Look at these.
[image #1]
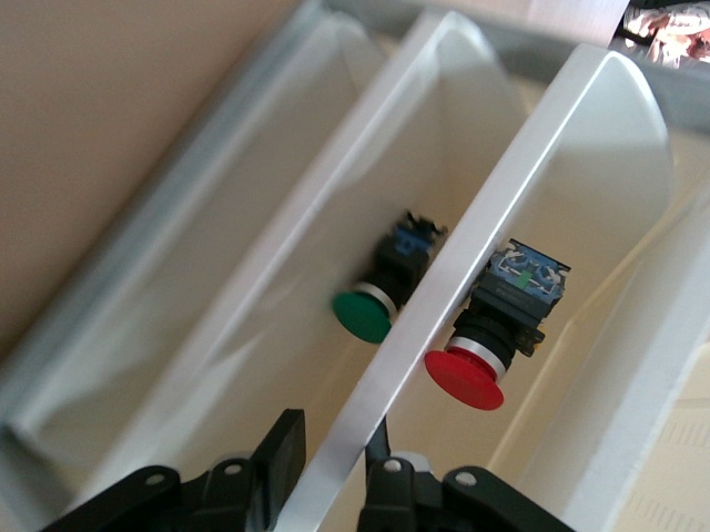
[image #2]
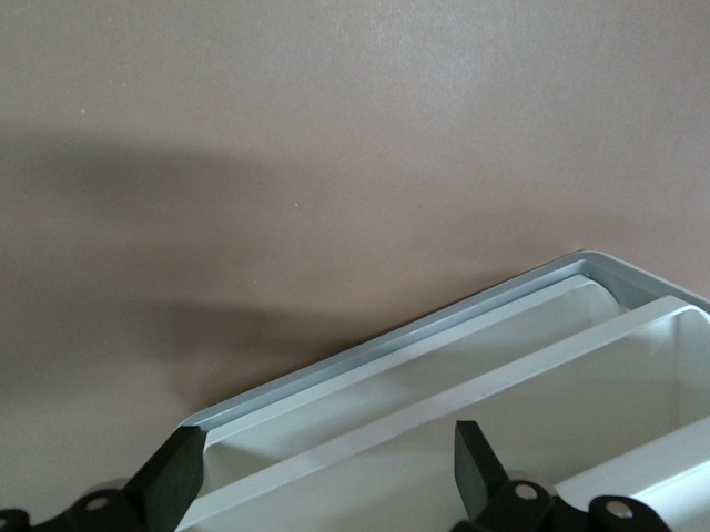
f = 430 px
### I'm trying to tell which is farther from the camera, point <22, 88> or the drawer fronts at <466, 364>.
the drawer fronts at <466, 364>

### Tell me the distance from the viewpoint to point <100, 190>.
8.3 inches

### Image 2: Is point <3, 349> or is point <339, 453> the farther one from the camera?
point <3, 349>

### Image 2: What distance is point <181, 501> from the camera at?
5.2 inches

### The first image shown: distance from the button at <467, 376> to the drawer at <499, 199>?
2.6 inches

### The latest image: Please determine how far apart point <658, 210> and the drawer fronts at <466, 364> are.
6.4 inches

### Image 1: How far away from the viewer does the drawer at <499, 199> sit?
6.1 inches

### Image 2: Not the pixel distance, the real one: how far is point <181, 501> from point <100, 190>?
6.1 inches

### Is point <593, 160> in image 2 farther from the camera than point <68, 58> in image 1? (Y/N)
Y

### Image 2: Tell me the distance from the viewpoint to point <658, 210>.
10.7 inches

